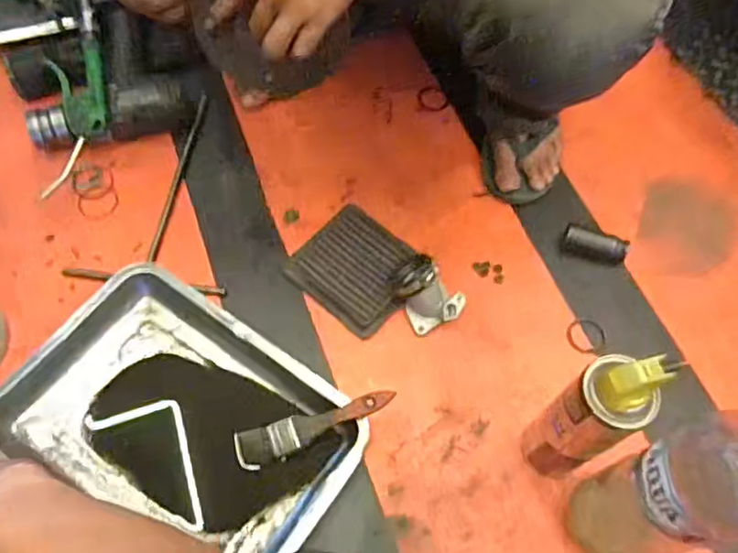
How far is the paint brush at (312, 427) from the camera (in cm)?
63.6
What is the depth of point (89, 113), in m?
0.780
